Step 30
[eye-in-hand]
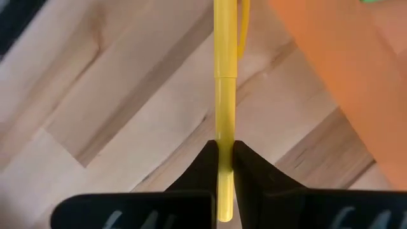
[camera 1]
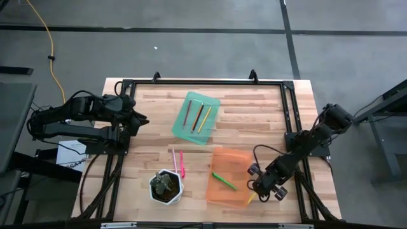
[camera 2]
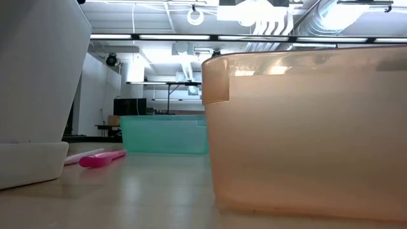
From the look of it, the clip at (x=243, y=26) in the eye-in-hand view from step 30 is 126 mm from the camera.
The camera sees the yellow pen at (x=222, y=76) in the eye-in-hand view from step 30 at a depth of 96 mm.
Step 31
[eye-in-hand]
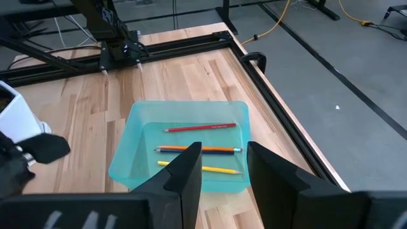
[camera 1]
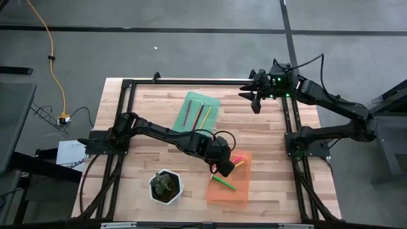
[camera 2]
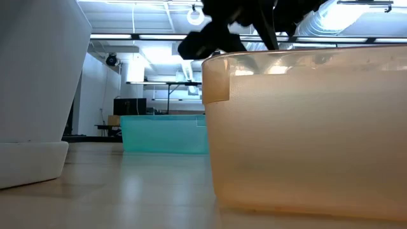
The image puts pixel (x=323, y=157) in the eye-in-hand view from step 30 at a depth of 130 mm.
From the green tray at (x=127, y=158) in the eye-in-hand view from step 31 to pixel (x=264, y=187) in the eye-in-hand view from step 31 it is 388 mm.
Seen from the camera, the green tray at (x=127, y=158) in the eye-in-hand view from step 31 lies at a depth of 418 mm.
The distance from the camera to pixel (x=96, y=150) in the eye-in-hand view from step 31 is 462 mm.
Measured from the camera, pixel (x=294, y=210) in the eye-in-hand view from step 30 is 43 mm away.
